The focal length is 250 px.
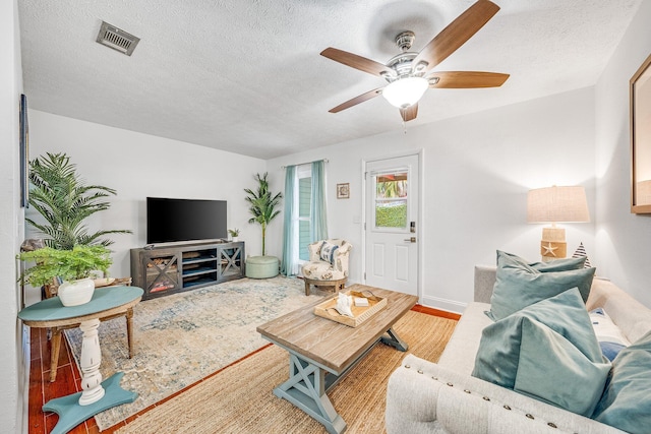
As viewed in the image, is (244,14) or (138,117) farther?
(138,117)

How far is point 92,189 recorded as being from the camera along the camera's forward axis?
3217 mm

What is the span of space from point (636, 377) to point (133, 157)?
15.6 ft

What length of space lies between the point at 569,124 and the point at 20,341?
4448 millimetres

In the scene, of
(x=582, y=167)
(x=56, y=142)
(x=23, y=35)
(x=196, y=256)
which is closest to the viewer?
(x=23, y=35)

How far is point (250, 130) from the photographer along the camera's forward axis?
137 inches

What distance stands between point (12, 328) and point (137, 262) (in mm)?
2662

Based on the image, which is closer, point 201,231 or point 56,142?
point 56,142

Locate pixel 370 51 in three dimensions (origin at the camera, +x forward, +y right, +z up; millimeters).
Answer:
(1769, 319, 1168)

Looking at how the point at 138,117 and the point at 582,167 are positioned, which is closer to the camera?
the point at 582,167

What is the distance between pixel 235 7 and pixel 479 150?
107 inches

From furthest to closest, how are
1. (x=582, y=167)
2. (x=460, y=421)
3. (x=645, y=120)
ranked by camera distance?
(x=582, y=167) > (x=645, y=120) > (x=460, y=421)

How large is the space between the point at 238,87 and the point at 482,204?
2846 millimetres

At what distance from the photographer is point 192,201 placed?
157 inches

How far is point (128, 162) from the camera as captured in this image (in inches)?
139

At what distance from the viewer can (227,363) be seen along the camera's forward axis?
200 cm

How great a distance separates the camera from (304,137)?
3.79m

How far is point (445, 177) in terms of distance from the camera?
10.2 ft

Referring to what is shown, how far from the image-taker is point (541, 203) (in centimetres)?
210

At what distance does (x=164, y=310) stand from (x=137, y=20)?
2873 mm

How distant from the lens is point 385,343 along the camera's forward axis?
2295mm

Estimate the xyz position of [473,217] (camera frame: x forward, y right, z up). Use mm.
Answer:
(2912, 1717, 0)

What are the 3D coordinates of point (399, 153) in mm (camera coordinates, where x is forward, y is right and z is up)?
(3459, 1016, 869)
